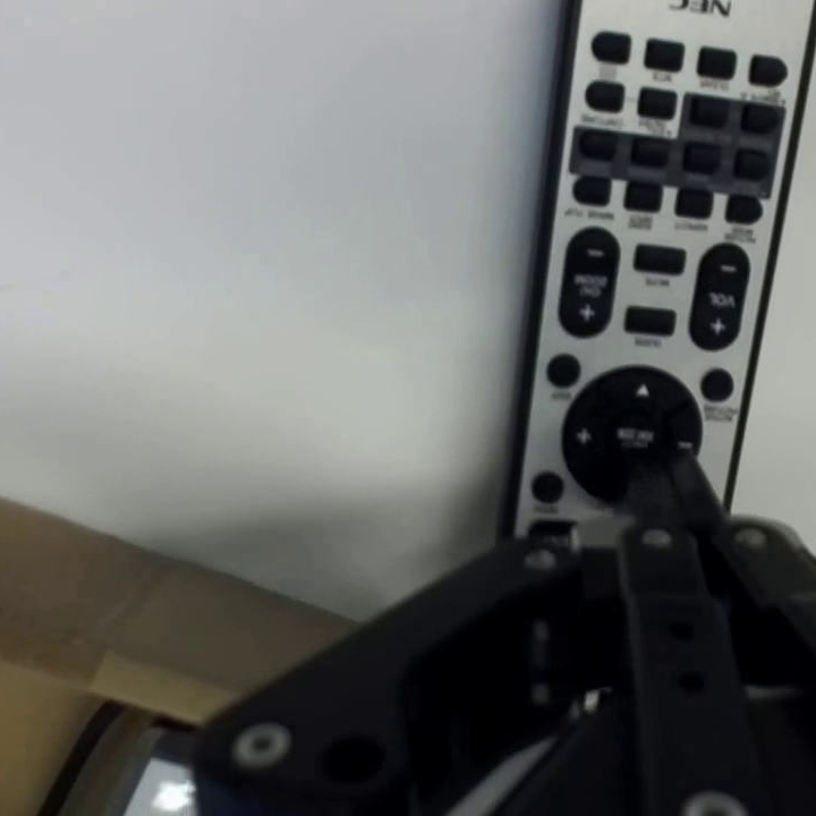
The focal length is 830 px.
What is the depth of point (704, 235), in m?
0.170
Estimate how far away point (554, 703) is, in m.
0.123
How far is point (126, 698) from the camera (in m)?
0.140
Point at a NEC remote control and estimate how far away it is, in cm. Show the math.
Position in the image: (683, 69)
Opposite edges: (536, 251), (770, 281)
Size in pixels = √((770 - 536)² + (281 - 251)²) = 236 px
Real size ≈ 5.0 cm
Distance = focal length × real size / size in pixels = 830 × 5.0 / 236 = 17.6 cm
